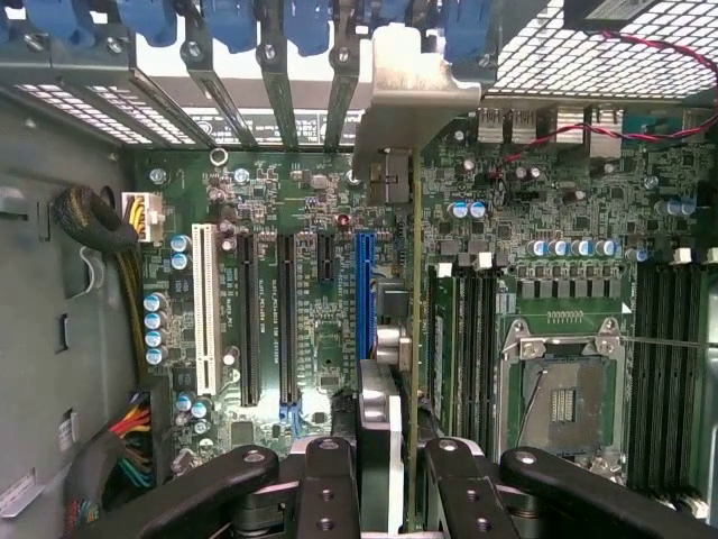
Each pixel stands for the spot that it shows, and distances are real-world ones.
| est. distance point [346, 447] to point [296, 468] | 13 millimeters |
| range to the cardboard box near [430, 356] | not in the image |
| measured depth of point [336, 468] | 95 millimeters |
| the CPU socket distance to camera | 254 millimeters |
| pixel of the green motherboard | [327, 338] |
